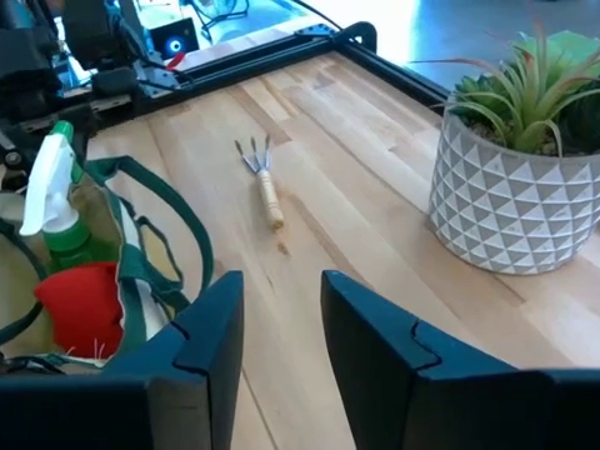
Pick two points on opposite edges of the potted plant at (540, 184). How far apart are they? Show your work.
Real span ~ 18.2 cm
Opposite edges: (536, 273), (547, 37)
Span in pixels = sqrt((547 - 536)**2 + (273 - 37)**2) = 236 px
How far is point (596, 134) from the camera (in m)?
0.261
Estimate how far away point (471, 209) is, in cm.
32.0
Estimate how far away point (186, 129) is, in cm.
59.7
